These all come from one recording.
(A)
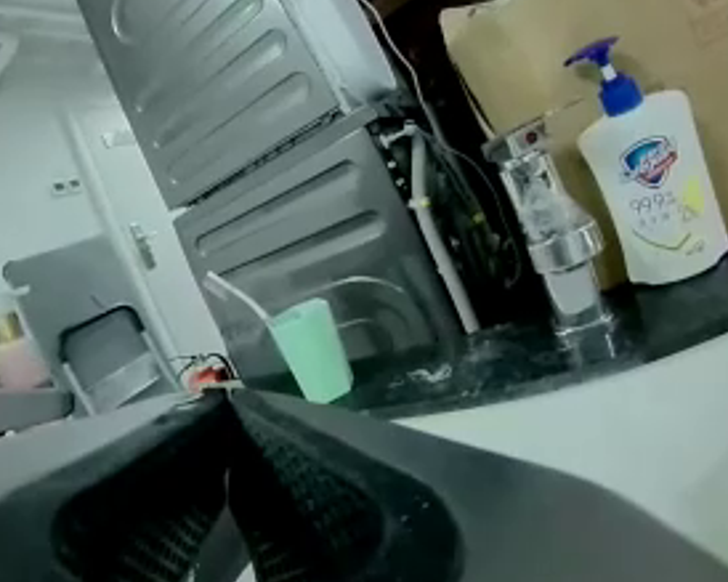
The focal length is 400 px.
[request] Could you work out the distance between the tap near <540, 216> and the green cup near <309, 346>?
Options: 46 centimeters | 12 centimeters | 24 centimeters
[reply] 24 centimeters
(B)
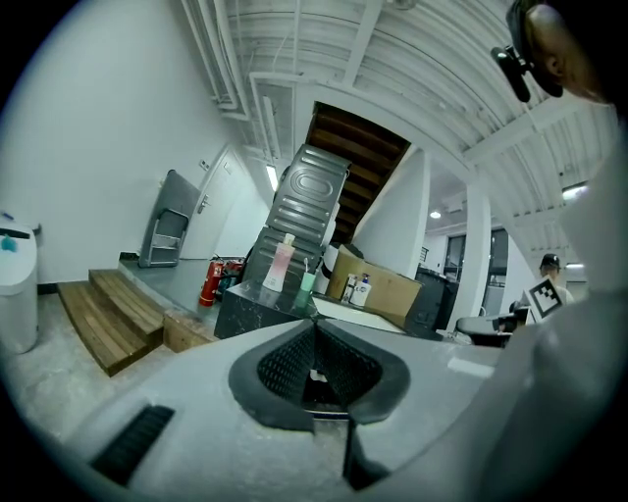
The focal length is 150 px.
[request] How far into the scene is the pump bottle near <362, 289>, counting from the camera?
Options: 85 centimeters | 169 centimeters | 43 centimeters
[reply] 85 centimeters
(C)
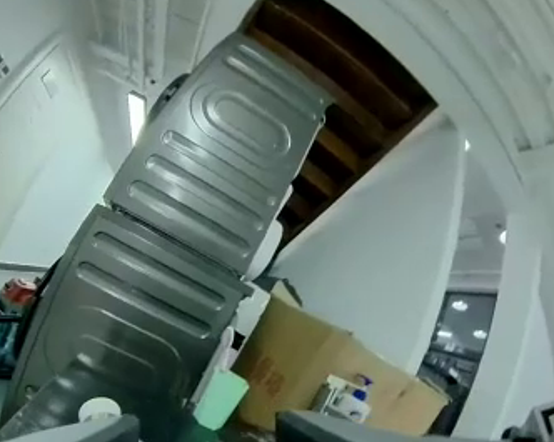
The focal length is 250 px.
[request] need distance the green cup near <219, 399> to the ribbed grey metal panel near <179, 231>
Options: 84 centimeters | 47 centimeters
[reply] 47 centimeters
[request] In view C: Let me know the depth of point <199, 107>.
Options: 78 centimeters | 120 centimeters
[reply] 78 centimeters
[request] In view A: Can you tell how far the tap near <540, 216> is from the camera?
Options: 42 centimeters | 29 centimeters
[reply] 29 centimeters
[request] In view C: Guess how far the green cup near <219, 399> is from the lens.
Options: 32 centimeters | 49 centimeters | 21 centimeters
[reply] 32 centimeters
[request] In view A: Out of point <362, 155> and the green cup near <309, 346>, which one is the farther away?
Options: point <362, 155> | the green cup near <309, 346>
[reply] point <362, 155>
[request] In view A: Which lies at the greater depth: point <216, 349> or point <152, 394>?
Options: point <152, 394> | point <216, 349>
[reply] point <216, 349>
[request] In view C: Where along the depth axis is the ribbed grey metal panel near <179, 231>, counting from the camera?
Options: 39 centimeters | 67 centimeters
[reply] 67 centimeters
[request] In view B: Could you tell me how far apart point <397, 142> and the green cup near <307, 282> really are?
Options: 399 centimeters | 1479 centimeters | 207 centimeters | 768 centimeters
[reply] 207 centimeters
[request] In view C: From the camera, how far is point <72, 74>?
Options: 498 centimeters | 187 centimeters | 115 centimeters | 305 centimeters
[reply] 187 centimeters
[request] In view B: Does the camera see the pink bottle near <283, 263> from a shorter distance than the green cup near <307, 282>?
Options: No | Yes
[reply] Yes
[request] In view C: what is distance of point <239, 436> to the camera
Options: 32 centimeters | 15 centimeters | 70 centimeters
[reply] 32 centimeters
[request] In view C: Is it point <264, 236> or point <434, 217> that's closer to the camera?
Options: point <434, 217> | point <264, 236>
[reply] point <264, 236>
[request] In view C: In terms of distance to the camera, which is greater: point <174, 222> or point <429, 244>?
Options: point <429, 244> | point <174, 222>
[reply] point <429, 244>
